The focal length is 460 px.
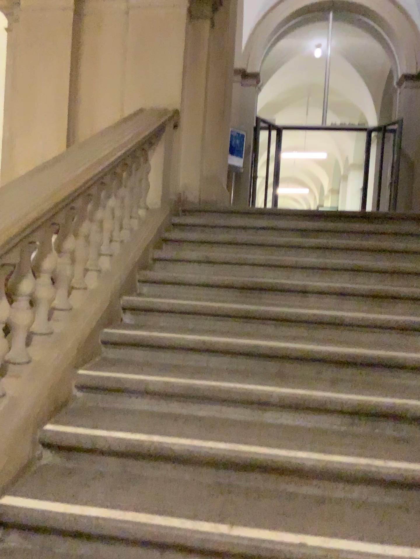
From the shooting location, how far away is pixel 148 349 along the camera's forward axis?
2559mm

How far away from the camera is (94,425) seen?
200 centimetres

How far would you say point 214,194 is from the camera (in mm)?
4543

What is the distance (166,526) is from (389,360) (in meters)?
1.45

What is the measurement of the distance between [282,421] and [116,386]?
31.7 inches

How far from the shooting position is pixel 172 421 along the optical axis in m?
2.10

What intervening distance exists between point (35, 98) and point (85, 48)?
68cm

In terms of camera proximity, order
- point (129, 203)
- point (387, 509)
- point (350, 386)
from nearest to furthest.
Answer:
1. point (387, 509)
2. point (350, 386)
3. point (129, 203)

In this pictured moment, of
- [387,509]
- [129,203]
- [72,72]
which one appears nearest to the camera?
[387,509]

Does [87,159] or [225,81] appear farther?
[225,81]

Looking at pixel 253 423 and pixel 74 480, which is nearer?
pixel 74 480

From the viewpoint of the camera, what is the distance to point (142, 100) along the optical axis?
14.1 ft

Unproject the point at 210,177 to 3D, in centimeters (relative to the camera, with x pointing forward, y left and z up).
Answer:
(453, 1, 99)

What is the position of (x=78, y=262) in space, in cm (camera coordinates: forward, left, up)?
(261, 74, 9)

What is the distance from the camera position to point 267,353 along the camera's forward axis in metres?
2.52

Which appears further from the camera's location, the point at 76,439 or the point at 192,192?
the point at 192,192

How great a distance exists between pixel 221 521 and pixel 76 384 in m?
1.02

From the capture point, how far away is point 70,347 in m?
2.25

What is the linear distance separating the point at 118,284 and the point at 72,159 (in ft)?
2.59

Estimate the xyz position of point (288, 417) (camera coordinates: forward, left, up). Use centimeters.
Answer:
(212, -36, -64)

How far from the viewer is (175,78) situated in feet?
14.0

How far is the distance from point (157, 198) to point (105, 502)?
106 inches

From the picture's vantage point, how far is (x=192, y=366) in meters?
2.41
